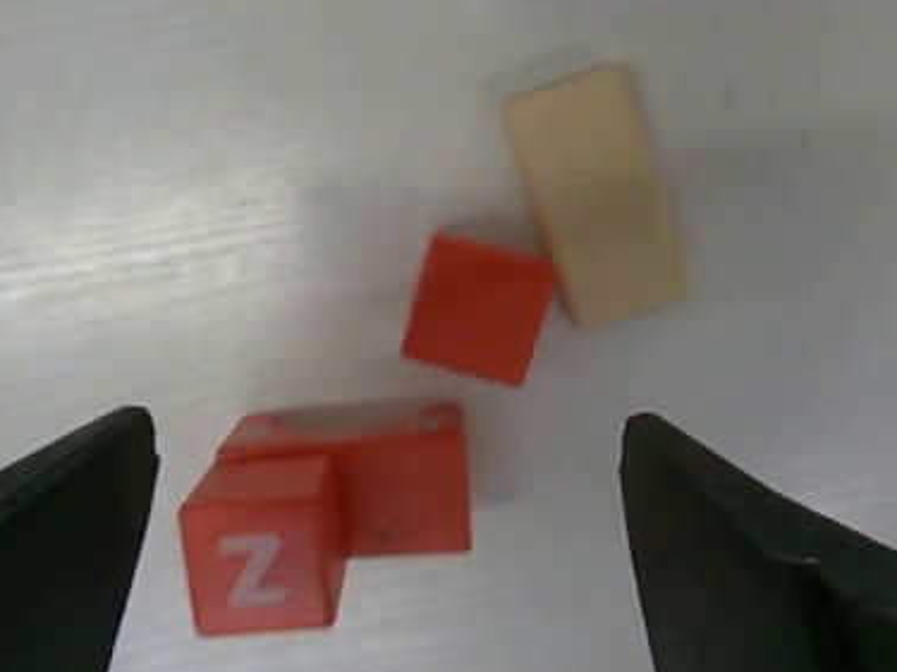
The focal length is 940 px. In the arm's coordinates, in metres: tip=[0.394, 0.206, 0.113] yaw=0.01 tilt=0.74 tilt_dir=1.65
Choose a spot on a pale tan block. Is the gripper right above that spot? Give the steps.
Pale tan block: at (596, 192)
Going straight down, the gripper lands at: (416, 357)
Gap right in the image: about 0.041 m
Gap up in the image: about 0.038 m
Image right, in the arm's axes = (cos(yaw), sin(yaw)) = (cos(0.01), sin(0.01)) = (1.000, 0.010)
Image up, in the arm's axes = (-sin(yaw), cos(yaw)) = (-0.010, 1.000)
Move = gap right * image right + gap up * image up = 0.041 * (1.000, 0.010) + 0.038 * (-0.010, 1.000) = (0.041, 0.038) m
New position = tip + move = (0.394, 0.206) + (0.041, 0.038) = (0.435, 0.244) m
Length of the move = sqrt(0.041^2 + 0.038^2) = 0.056 m
Lined up (within 0.02 m)? 0.056 >= 0.02, so no
